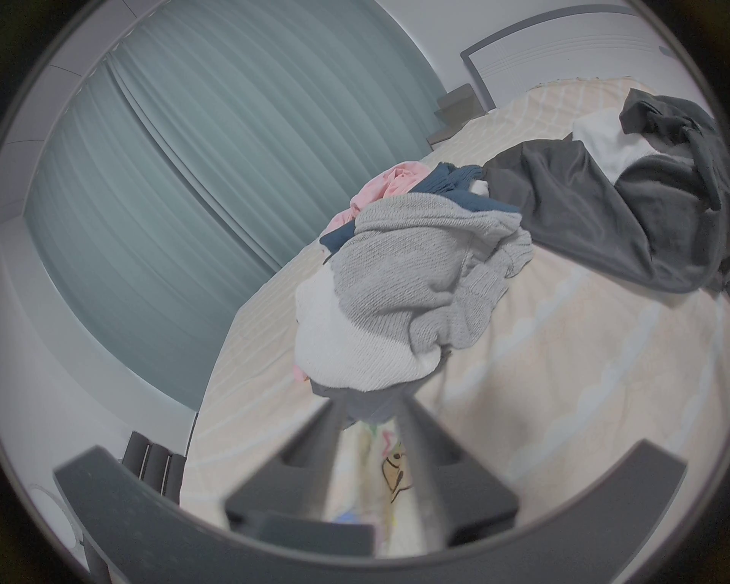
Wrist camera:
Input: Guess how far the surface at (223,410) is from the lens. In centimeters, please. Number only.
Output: 33.7
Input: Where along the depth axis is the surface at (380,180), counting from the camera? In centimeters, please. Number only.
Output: 28.6
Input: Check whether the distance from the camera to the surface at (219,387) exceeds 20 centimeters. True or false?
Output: True
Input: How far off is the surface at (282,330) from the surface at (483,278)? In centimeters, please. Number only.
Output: 39.1
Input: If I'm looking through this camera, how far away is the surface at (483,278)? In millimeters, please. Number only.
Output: 164
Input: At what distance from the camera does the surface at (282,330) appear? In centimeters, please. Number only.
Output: 41.0
